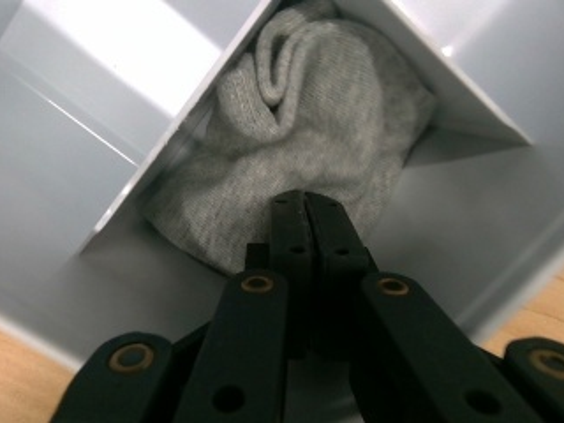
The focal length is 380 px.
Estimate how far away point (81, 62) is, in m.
0.120
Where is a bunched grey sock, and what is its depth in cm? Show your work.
Position in the image: (312, 140)
Endpoints: (217, 103), (385, 203)
Size in pixels = √((385 - 217)² + (203 - 103)²) = 196 px
Real size ≈ 5.0 cm
Distance from the camera = focal length × real size / size in pixels = 380 × 5.0 / 196 = 9.7 cm
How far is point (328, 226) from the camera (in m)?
0.082
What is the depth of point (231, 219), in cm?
9.9
